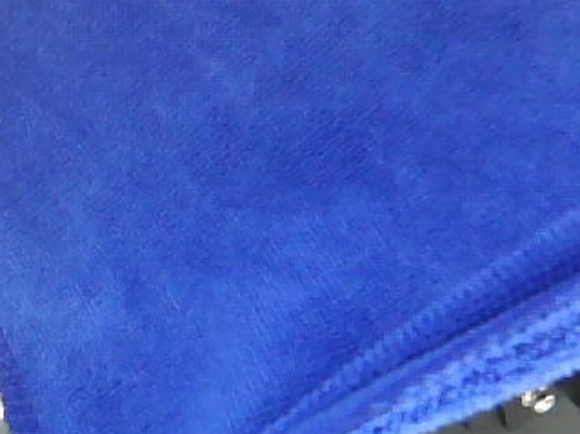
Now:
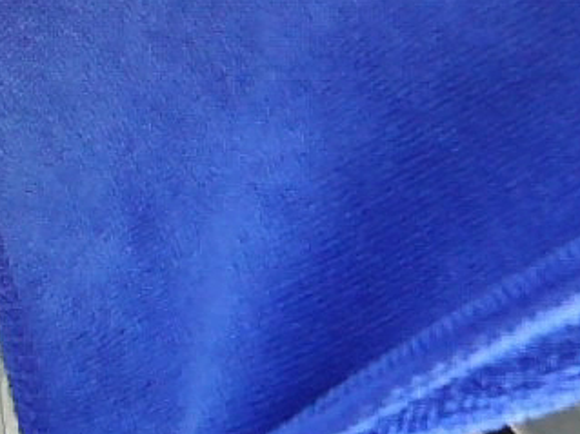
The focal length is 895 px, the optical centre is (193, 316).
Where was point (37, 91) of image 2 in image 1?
out of view
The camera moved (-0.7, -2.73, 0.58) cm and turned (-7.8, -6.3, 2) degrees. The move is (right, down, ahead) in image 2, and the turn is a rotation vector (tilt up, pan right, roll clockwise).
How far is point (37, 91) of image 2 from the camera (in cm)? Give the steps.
In image 1: out of view, so can't triangulate
Estimated depth ≈ 16.8 cm
